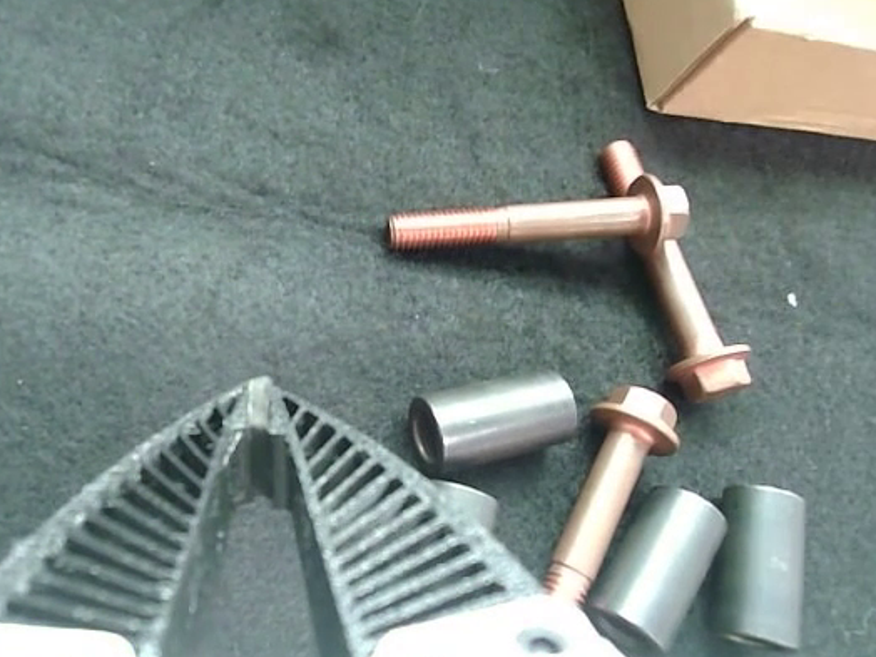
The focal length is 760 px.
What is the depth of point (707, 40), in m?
0.202
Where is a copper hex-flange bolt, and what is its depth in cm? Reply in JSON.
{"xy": [652, 213], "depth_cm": 18.7}
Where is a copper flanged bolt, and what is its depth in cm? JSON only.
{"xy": [641, 418], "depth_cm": 17.1}
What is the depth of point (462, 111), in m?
0.207
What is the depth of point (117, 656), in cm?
7.3
